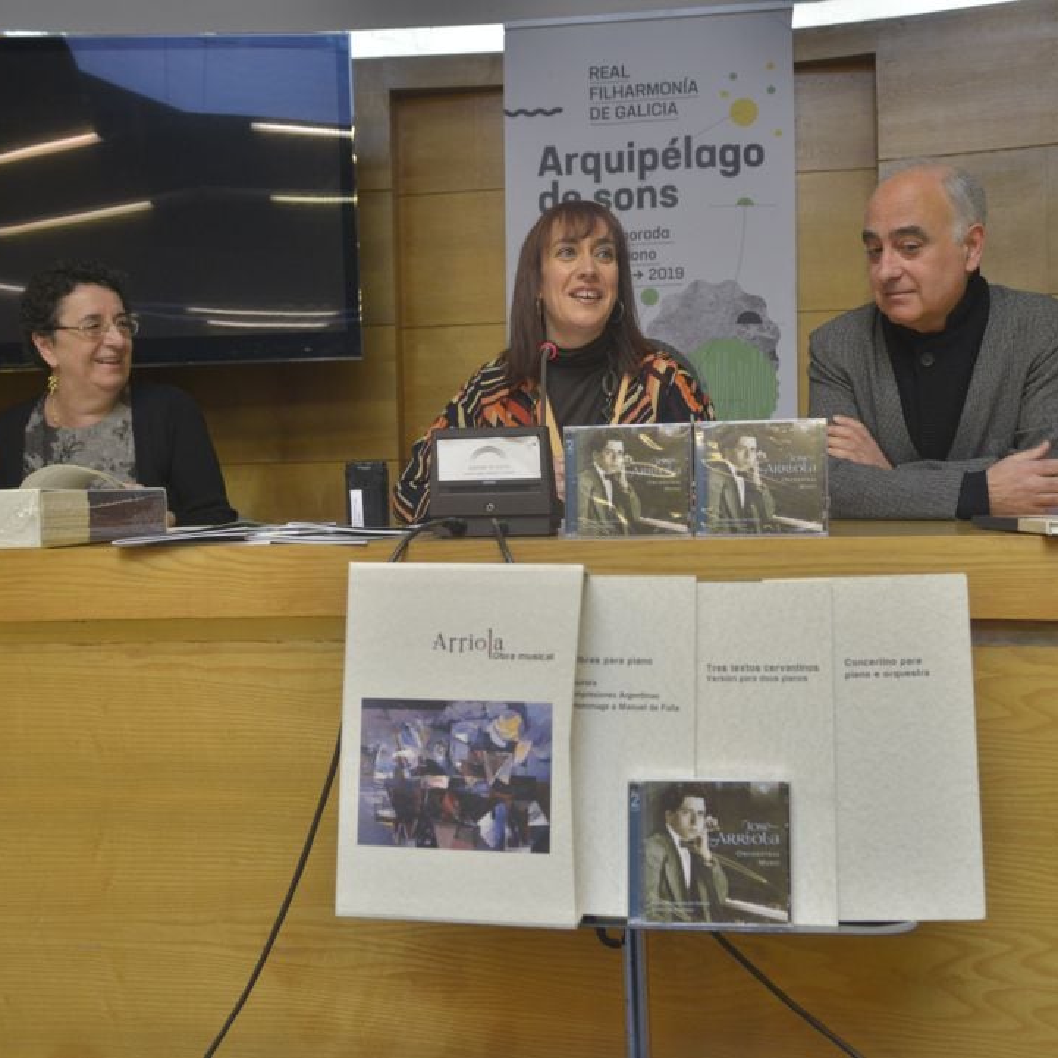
Q: gripper aperture needed for the cd case at column 709, row 854?
A: Approx. 0.12m.
Q: Which lies at the greater depth: the flat screen television at column 74, row 185 or the man in gray blazer at column 947, row 370?
A: The flat screen television.
Q: The cd case at column 709, row 854 — depth?
A: Approx. 1.20m.
Q: how far between the man in gray blazer at column 947, row 370 and the cd case at column 709, row 854
A: Approx. 1.30m.
